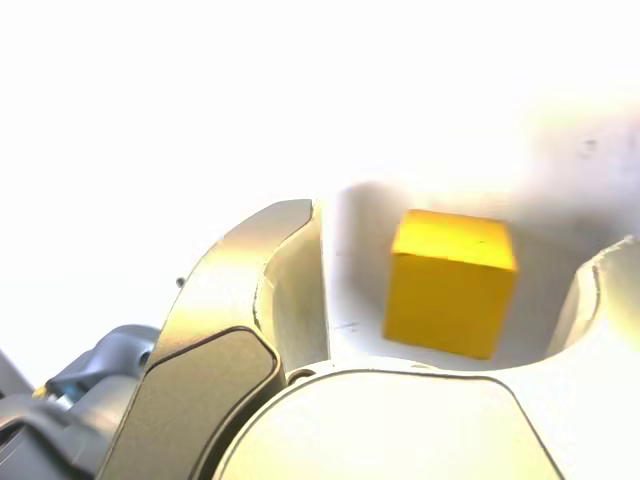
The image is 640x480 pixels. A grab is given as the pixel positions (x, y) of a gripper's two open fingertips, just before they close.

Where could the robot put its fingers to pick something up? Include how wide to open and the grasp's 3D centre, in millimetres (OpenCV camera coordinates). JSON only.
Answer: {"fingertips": [[370, 256], [526, 280]], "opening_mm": 64, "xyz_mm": [54, 11, 165]}

